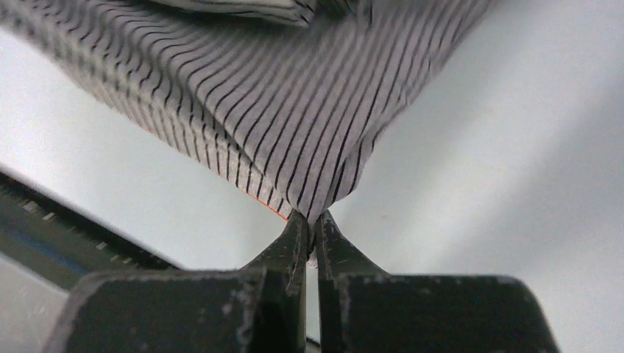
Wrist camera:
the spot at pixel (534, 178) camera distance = 0.219 m
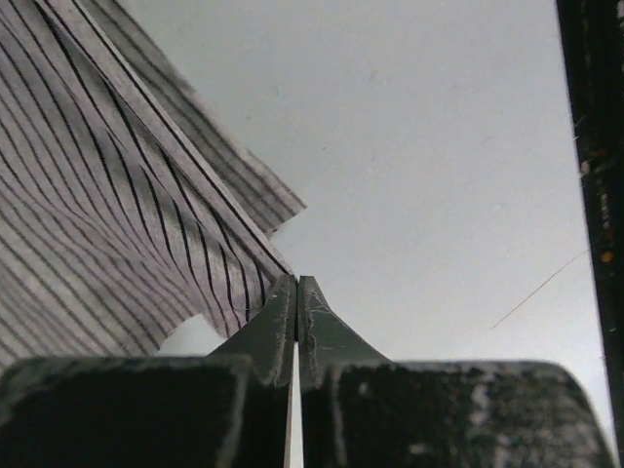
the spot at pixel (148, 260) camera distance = 0.195 m
